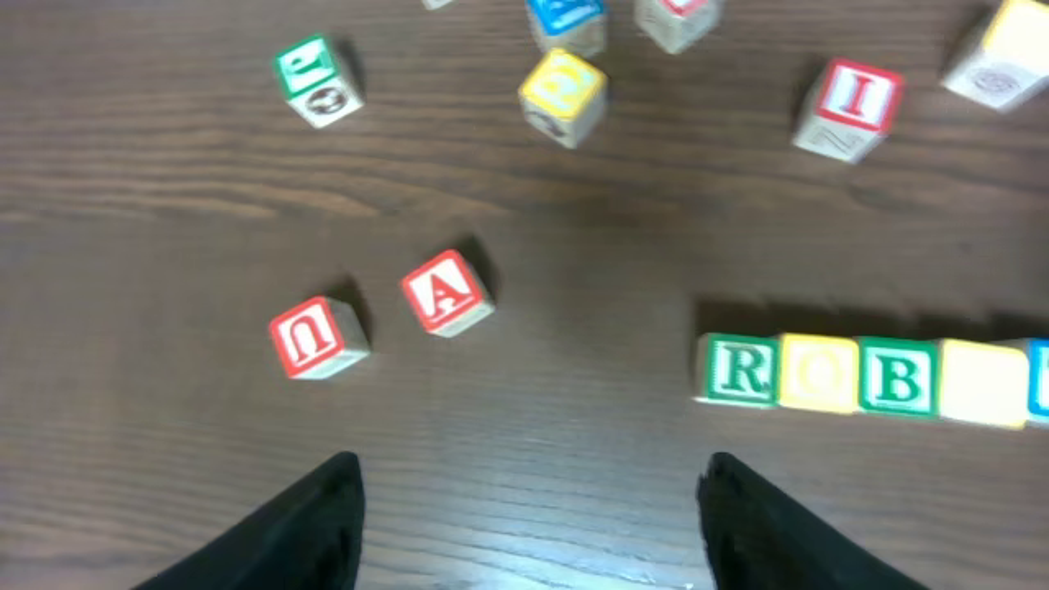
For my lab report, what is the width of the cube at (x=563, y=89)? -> 1.6 inches.
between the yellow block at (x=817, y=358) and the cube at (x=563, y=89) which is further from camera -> The cube.
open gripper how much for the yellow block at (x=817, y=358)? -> 1.2 inches.
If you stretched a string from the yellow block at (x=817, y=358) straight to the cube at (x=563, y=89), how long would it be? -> 6.5 inches.
